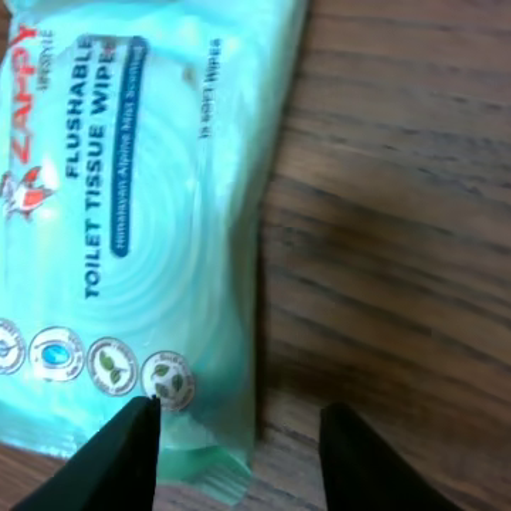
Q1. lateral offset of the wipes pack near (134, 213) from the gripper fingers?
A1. Left by 1.0 inches

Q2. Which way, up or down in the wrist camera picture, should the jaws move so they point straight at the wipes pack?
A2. Up

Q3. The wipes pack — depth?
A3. 4.1 inches

